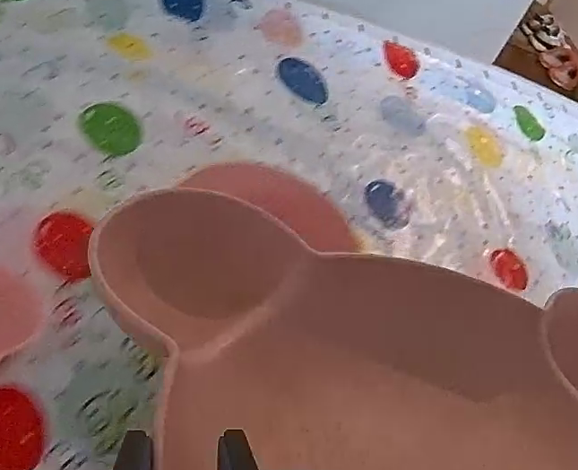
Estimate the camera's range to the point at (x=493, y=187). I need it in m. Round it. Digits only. 0.56
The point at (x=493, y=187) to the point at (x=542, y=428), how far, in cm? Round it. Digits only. 37
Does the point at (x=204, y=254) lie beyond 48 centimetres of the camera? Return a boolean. false
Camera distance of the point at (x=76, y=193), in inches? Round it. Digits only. 15
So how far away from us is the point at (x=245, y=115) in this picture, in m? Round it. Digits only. 0.48
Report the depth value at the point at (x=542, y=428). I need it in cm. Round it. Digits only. 22
